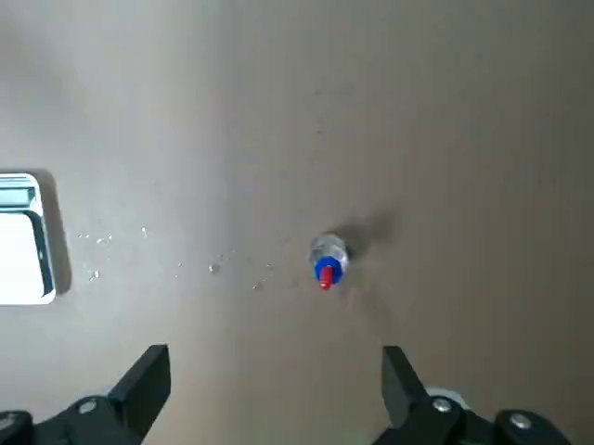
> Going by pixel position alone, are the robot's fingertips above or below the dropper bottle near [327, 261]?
below
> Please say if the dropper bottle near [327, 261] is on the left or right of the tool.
right
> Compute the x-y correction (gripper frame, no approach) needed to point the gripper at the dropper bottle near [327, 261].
1.7 in right, 1.0 in down
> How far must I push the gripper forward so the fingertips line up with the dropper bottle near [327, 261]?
11.2 in
